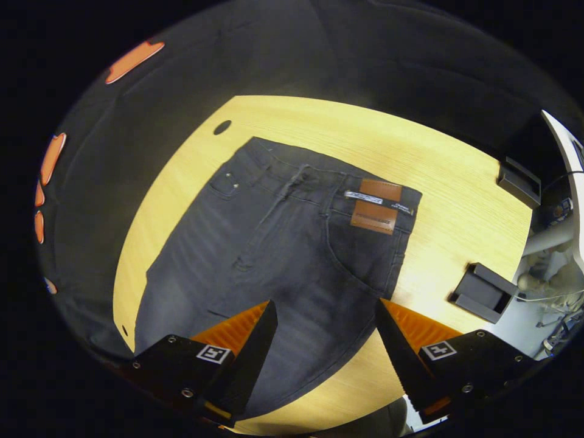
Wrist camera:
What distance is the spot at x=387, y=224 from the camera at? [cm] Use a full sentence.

Relative to the camera, the spot at x=387, y=224 sits at a depth of 18.3 cm.

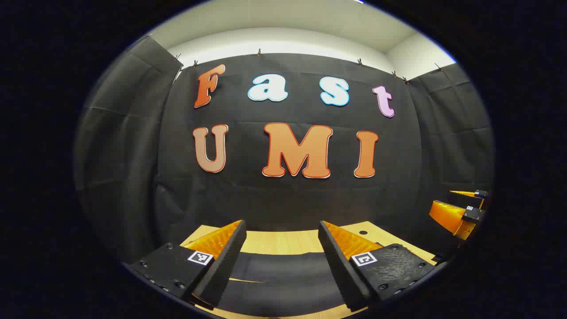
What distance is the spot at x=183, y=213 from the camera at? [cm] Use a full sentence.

Relative to the camera, the spot at x=183, y=213 sits at a depth of 82.8 cm.

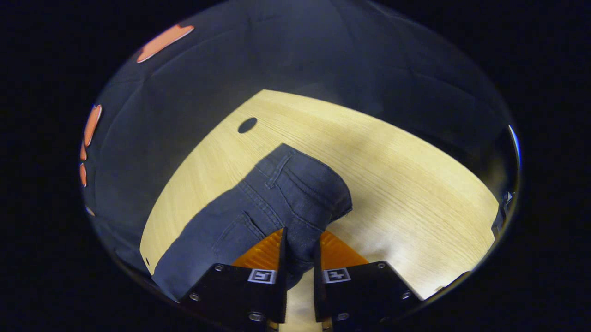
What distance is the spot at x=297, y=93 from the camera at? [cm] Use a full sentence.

Relative to the camera, the spot at x=297, y=93 sits at a depth of 49.1 cm.

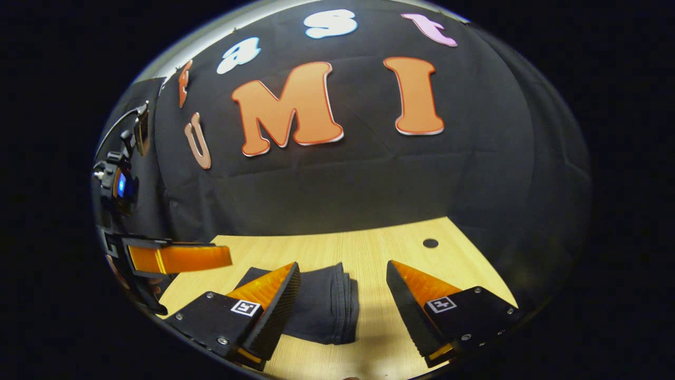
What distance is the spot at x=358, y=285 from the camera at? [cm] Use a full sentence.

Relative to the camera, the spot at x=358, y=285 sits at a depth of 39.2 cm.

